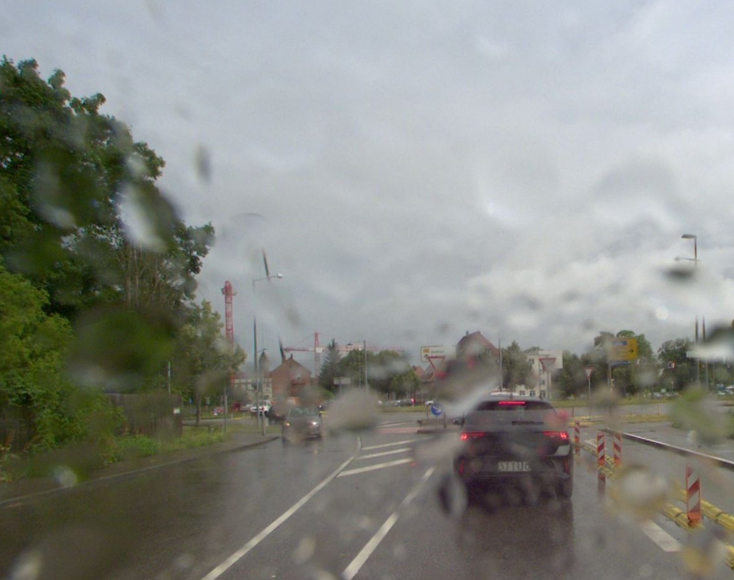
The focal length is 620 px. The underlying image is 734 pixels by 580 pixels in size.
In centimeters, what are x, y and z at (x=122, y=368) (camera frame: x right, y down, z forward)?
(-880, 305, 2511)

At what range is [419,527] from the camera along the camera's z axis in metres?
8.06

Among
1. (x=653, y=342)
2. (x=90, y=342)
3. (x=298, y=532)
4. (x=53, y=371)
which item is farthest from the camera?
(x=653, y=342)

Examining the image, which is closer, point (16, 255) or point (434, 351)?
point (16, 255)

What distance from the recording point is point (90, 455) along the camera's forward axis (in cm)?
1781

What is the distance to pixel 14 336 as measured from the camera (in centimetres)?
1805

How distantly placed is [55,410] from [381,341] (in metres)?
16.4

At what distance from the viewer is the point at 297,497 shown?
9859mm

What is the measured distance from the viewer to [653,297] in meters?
29.1

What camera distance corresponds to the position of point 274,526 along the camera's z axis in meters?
7.59

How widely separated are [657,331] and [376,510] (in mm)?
25311

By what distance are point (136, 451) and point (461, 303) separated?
16920 millimetres

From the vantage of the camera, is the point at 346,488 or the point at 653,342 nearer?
the point at 346,488

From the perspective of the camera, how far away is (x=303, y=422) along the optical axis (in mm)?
28848

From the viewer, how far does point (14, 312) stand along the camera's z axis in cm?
1828

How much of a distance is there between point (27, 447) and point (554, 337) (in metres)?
22.8

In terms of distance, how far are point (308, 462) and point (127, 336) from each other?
9.13m

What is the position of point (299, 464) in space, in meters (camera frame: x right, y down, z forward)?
(-2.88, 7.77, 28.17)

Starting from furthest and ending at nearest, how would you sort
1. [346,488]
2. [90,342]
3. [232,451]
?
[90,342], [232,451], [346,488]

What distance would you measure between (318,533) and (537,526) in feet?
10.0

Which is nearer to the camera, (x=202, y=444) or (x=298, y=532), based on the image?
(x=298, y=532)

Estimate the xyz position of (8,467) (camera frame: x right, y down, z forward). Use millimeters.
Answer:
(-7955, 4118, 15471)

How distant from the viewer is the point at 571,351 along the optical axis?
3024 centimetres
